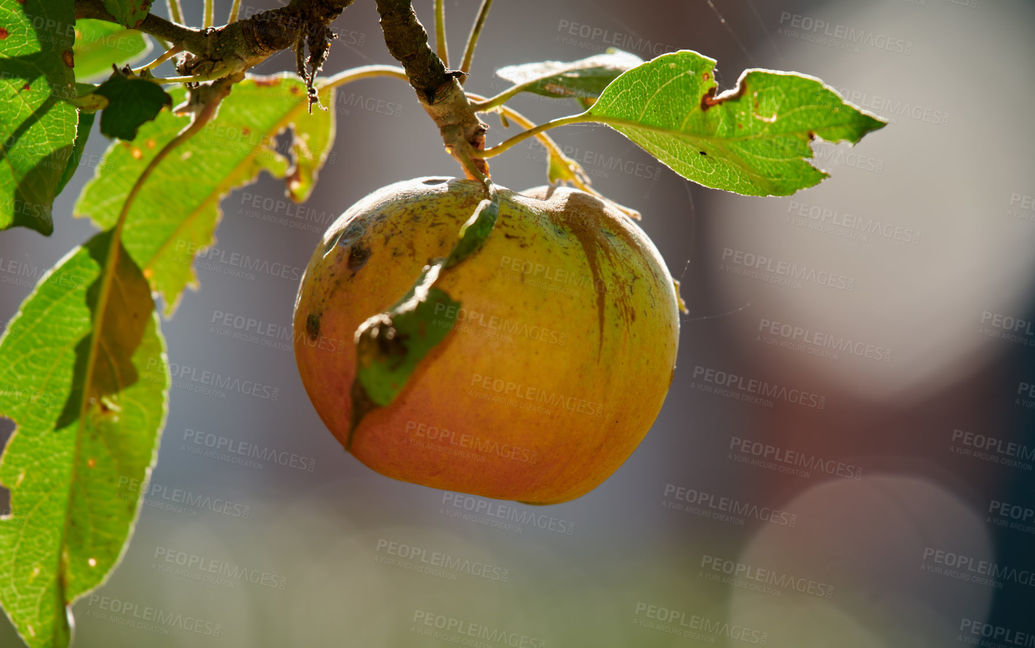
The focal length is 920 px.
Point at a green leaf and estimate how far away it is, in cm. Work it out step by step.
Location: (731, 122)
Endpoints: (594, 103), (882, 126)
Apparent size = √((882 - 594)² + (126 - 103)²) = 289 px
True size ≈ 5.3 cm
Distance = focal length × true size / apparent size = 920 × 5.3 / 289 = 16.9 cm
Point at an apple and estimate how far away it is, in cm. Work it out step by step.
Location: (502, 345)
Endpoints: (297, 305), (673, 370)
Apparent size = √((673 - 297)² + (370 - 305)²) = 382 px
True size ≈ 7.0 cm
Distance = focal length × true size / apparent size = 920 × 7.0 / 382 = 16.9 cm
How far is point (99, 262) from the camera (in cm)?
21.4
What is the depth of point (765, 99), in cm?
16.4
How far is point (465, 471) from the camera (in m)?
0.17
